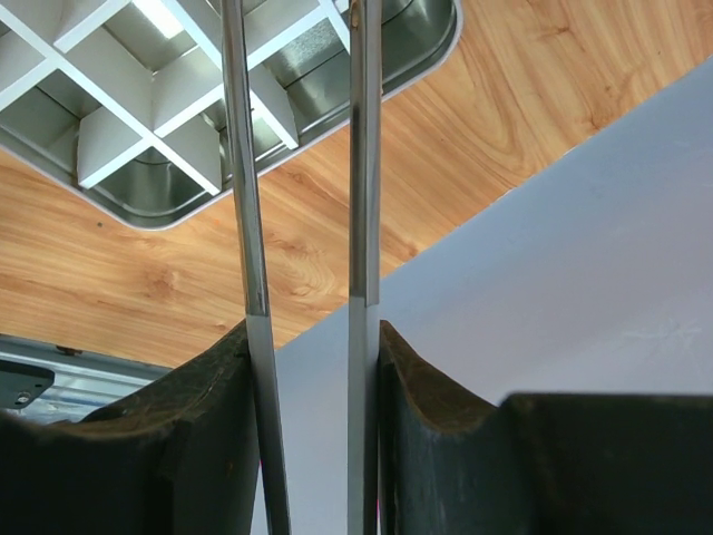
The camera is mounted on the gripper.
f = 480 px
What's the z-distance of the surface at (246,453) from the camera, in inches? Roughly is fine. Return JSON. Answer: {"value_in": 4}
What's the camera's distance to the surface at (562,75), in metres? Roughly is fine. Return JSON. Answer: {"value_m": 0.30}
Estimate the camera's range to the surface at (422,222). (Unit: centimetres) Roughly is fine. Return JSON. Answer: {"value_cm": 38}
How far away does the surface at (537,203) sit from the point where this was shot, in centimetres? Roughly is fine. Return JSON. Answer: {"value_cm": 42}
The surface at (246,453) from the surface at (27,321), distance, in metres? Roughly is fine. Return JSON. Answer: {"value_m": 0.34}
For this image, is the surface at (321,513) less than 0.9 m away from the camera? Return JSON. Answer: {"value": true}
